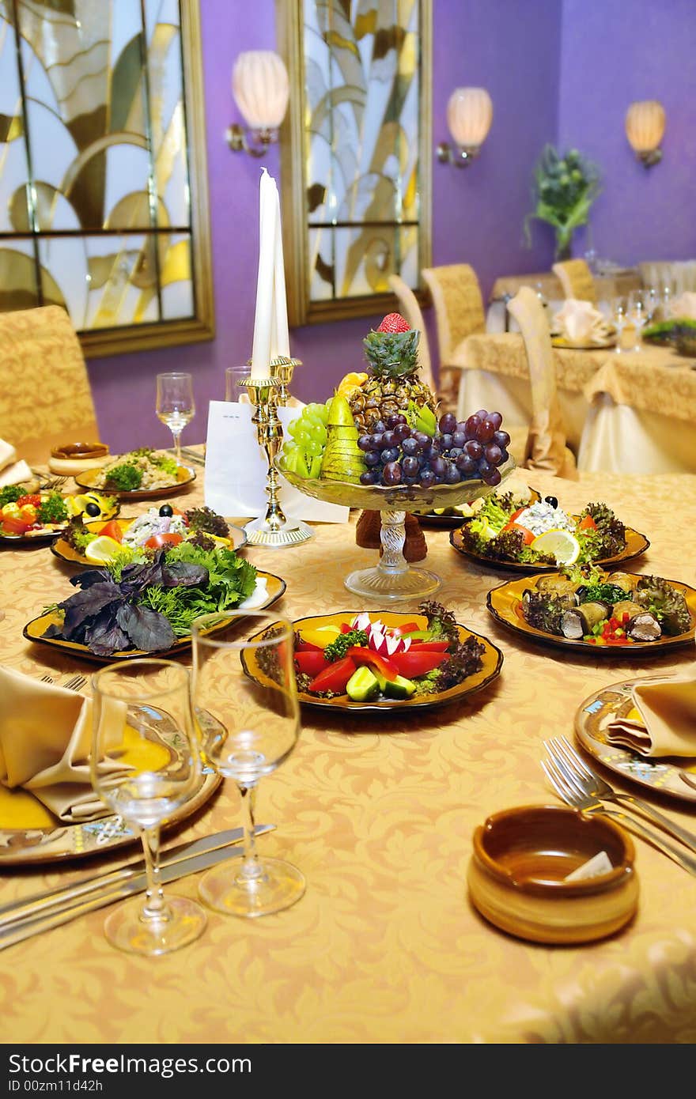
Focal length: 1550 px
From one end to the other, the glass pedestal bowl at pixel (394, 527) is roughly 0.23 metres.
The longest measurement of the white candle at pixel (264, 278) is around 0.26 metres.
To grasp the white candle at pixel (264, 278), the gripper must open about 0.02 metres.
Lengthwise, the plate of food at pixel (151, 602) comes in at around 0.27 metres.
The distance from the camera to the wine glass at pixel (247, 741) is 1.18 metres.
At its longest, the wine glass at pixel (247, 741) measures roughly 0.23 metres.
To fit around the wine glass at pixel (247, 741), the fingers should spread 0.07 metres.
